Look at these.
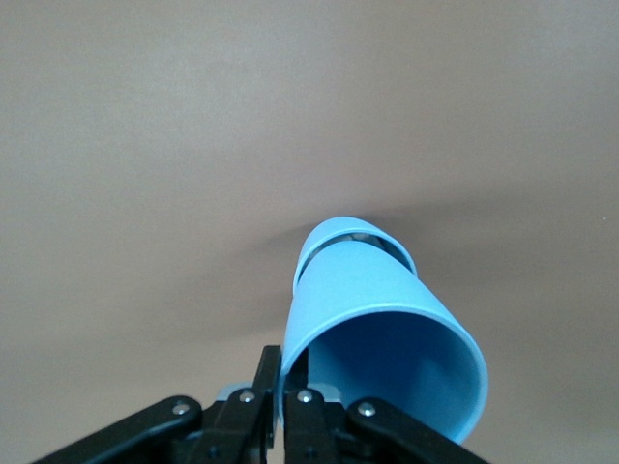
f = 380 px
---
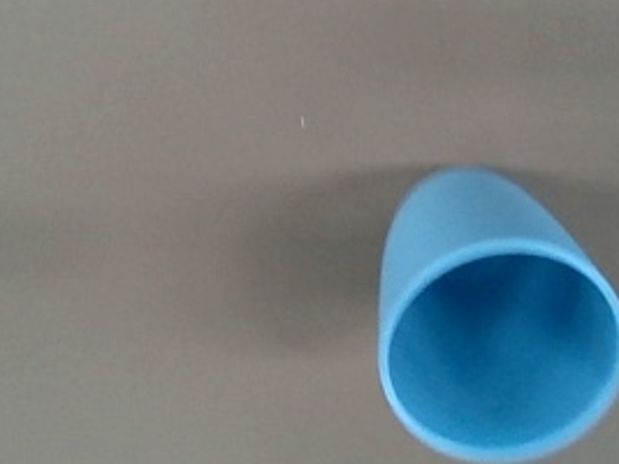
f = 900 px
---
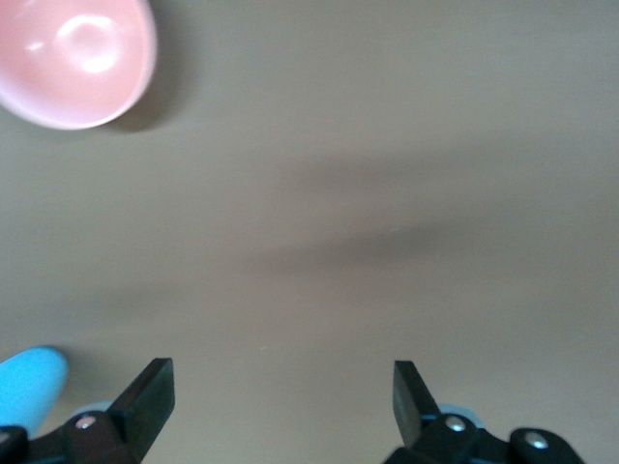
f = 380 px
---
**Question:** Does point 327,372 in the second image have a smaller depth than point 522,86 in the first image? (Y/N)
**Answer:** N.

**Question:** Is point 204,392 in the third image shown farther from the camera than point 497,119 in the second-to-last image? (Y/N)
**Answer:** Y.

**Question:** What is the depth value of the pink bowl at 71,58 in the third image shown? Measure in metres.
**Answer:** 0.323

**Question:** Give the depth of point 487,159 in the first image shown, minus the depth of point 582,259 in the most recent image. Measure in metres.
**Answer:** -0.119

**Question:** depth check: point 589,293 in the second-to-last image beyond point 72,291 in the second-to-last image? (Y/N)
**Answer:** N.

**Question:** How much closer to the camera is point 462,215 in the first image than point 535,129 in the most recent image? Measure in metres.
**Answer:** 0.057

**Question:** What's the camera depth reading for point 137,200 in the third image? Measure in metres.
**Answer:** 0.373

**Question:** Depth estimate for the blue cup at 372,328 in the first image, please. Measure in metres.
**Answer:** 0.233

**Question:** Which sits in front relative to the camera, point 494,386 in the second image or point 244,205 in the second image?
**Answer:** point 494,386 in the second image

